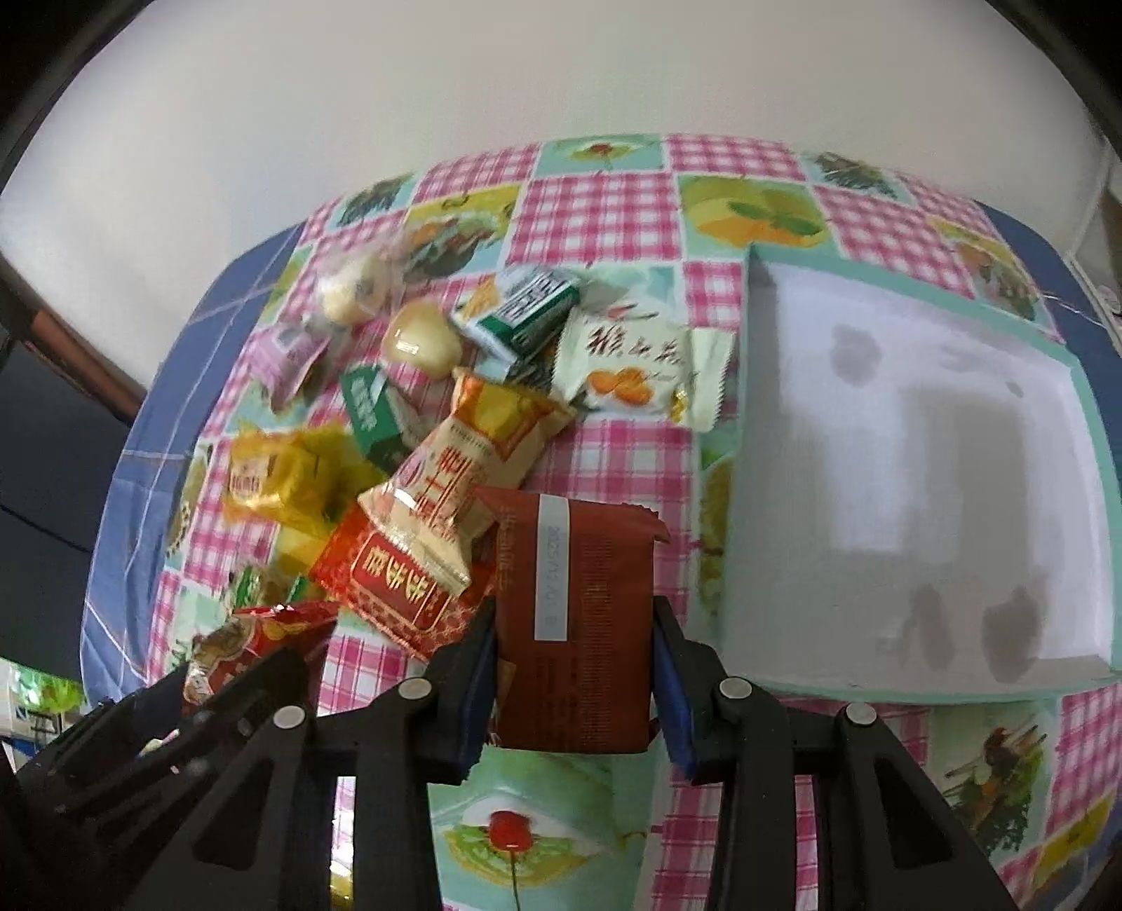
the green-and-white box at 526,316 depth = 21.7 centimetres
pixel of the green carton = 372,414
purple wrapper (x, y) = 292,354
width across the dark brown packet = 3.9 centimetres
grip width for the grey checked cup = no grey checked cup visible
